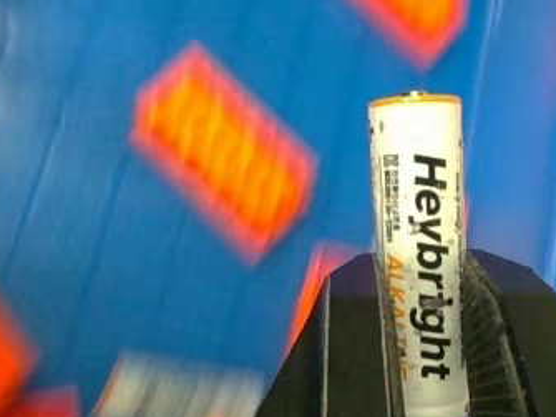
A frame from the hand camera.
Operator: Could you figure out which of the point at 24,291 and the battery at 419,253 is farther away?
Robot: The point at 24,291
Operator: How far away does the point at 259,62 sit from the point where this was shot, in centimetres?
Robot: 24.0 centimetres
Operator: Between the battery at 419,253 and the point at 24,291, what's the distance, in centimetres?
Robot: 14.1 centimetres
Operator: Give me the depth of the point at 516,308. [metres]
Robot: 0.074 metres
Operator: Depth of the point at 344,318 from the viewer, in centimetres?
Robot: 7.6 centimetres
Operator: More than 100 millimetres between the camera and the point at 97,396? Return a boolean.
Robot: True
